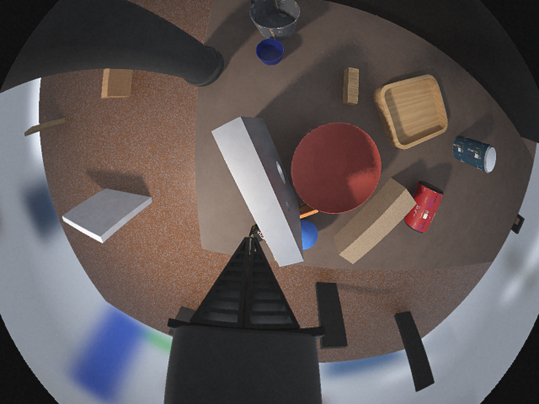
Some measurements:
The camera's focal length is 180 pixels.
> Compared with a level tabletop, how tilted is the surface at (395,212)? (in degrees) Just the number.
0
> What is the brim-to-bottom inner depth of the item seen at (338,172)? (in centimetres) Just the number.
7
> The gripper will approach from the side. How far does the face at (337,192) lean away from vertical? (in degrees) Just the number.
45
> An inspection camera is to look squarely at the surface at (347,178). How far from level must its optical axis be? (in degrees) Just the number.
52
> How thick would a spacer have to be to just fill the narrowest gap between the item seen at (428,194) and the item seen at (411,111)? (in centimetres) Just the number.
9
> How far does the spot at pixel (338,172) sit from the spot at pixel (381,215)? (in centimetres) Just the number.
13
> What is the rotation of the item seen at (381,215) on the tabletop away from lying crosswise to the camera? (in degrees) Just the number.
54
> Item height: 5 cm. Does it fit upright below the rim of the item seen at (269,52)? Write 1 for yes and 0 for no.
0
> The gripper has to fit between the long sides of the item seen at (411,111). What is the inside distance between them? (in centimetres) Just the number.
12
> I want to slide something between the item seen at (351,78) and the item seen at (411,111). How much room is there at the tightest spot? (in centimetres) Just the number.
5
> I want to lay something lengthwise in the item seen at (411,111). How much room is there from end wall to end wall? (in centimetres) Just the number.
16
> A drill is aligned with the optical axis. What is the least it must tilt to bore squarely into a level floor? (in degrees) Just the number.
26
